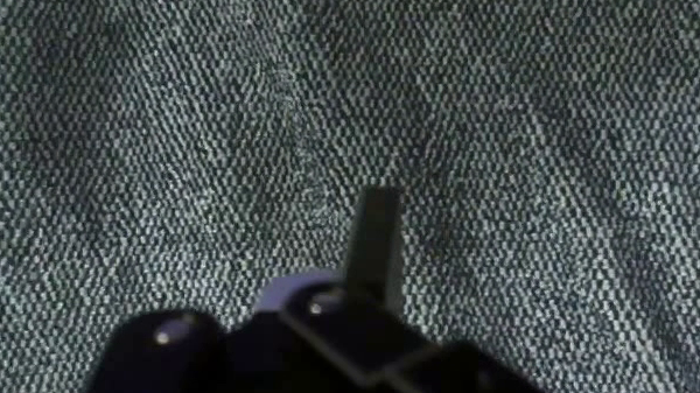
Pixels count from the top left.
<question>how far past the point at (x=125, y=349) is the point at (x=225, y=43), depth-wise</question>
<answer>approximately 209 mm</answer>
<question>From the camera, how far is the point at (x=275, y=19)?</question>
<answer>approximately 305 mm</answer>
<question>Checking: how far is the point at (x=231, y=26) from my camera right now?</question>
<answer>approximately 319 mm</answer>
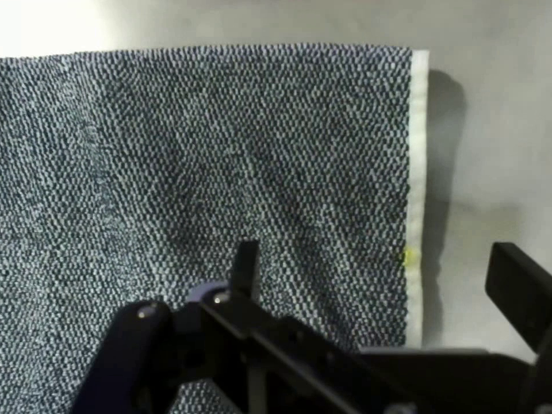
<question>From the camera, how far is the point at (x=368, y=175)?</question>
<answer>approximately 206 mm</answer>
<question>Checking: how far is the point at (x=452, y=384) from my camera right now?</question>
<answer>approximately 84 mm</answer>
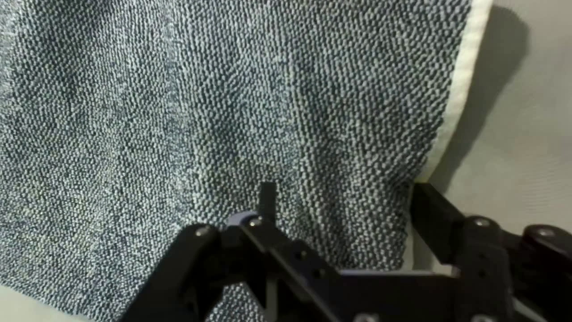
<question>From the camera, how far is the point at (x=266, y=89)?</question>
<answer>approximately 190 mm</answer>
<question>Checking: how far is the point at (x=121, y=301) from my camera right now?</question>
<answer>approximately 209 mm</answer>
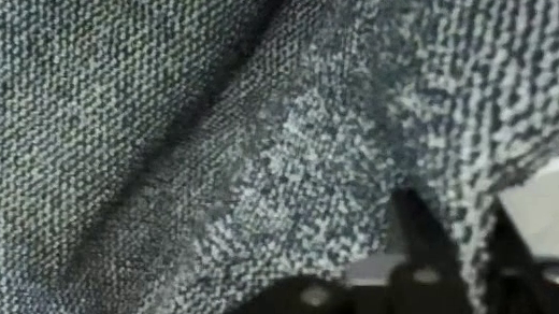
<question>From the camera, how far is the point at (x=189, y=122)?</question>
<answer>approximately 322 mm</answer>
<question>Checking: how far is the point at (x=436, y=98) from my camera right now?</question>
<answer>approximately 168 mm</answer>
